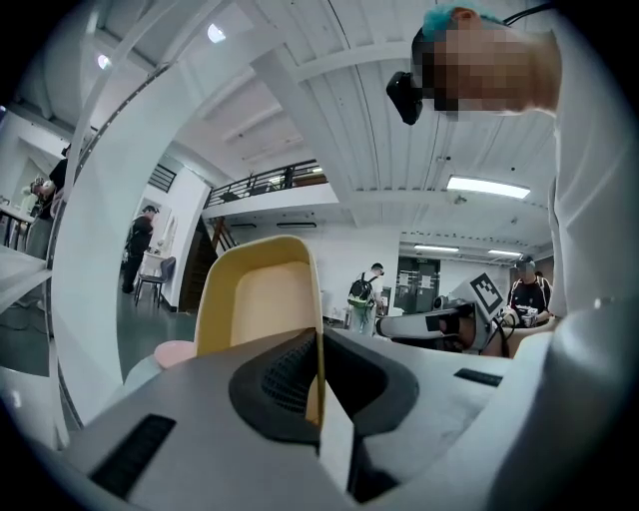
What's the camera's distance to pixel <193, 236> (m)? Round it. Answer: 1.9 m
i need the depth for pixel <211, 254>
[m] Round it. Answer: 3.6 m
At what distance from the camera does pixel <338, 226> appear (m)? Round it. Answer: 3.9 m
